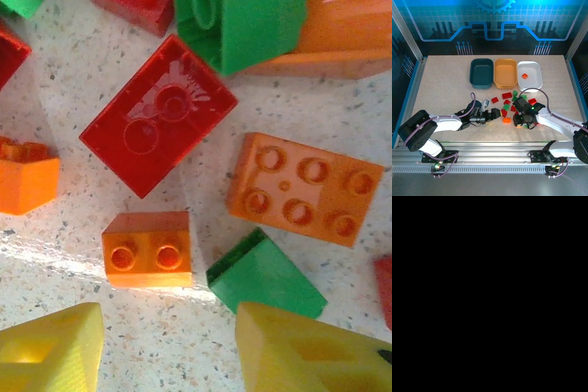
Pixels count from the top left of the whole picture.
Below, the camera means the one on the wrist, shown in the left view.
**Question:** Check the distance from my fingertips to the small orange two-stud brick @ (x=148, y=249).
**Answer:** 3 centimetres

